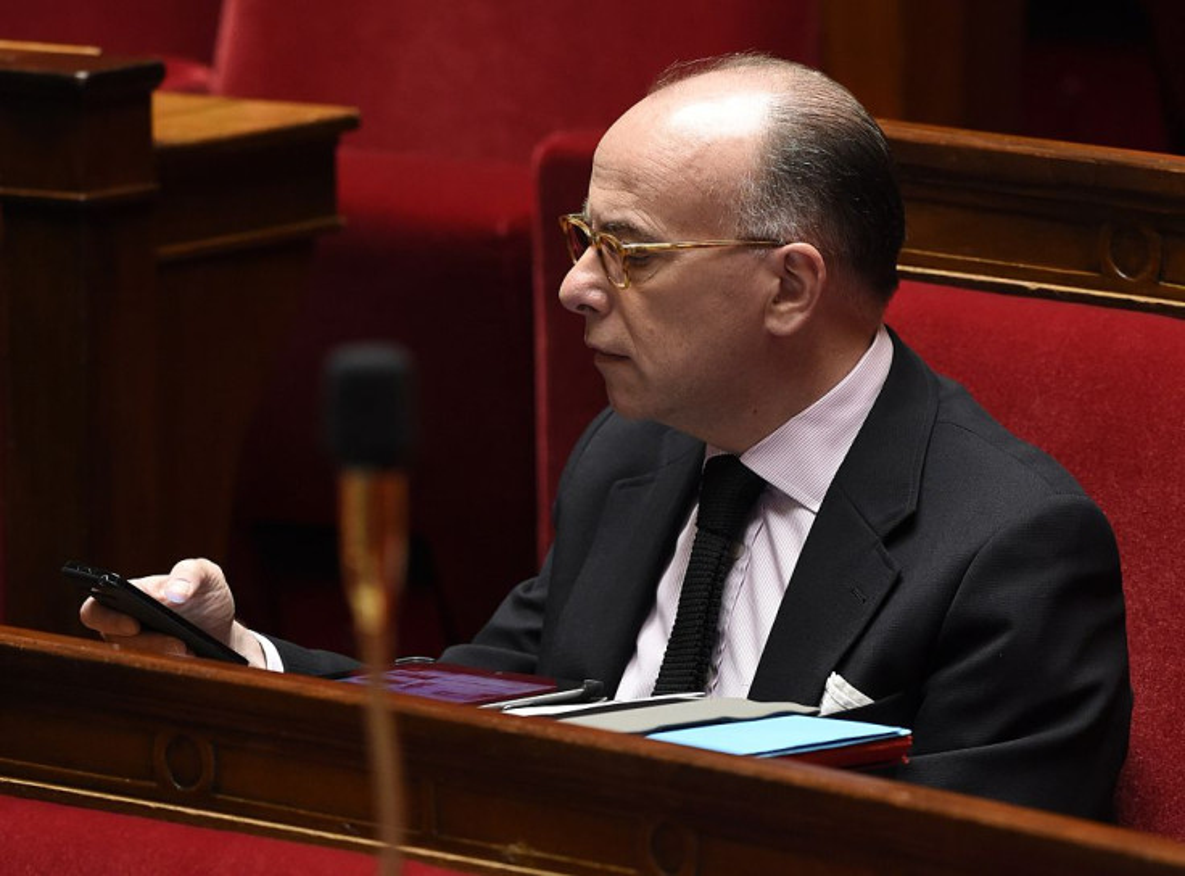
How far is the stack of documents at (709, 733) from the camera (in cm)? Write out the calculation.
Edge pixels: (519, 708), (909, 751)
True size ≈ 23.7 cm
Size in pixels = √((909 − 519)² + (751 − 708)²) = 392 px
Focal length ≈ 14540 px
Distance from the camera = focal length × true size / size in pixels = 14540 × 23.7 / 392 = 879.1 cm
